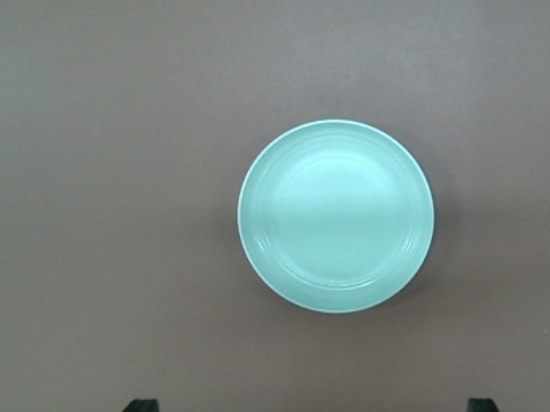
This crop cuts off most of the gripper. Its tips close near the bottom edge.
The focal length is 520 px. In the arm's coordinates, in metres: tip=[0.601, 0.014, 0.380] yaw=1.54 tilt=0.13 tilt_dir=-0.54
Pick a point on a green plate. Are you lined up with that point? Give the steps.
Green plate: at (336, 201)
Going straight down, the gripper lands at: (361, 200)
Offset right in the picture ≈ -0.026 m
Offset up in the picture ≈ -0.002 m
Picture right, in the arm's axes = (cos(yaw), sin(yaw)) = (cos(1.54), sin(1.54)) = (0.031, 1.000)
Picture up, in the arm's axes = (-sin(yaw), cos(yaw)) = (-1.000, 0.031)
Move = offset right × picture right + offset up × picture up = -0.026 × (0.031, 1.000) + (-0.002) × (-1.000, 0.031) = (0.001, -0.026) m
Goal = tip + move = (0.601, 0.014) + (0.001, -0.026) = (0.602, -0.012) m
Distance to move = √(0.001² + (-0.026)²) = 0.026 m
Lined up (within 0.02 m)? 0.026 ≥ 0.02, so no
